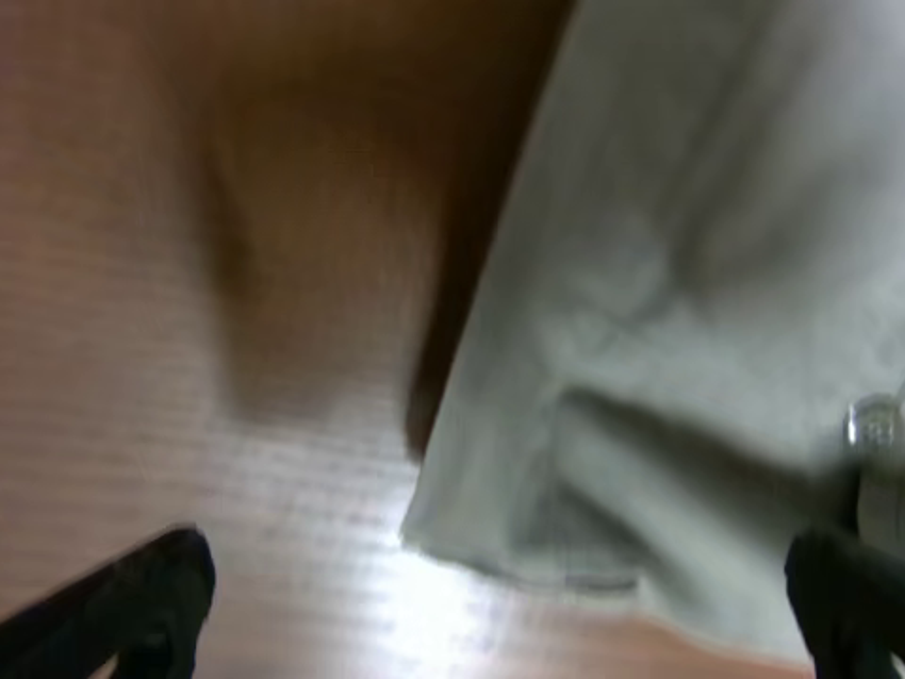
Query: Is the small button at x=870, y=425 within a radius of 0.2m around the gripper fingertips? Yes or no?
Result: yes
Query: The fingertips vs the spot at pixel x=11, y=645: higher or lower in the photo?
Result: higher
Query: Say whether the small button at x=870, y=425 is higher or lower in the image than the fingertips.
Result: higher
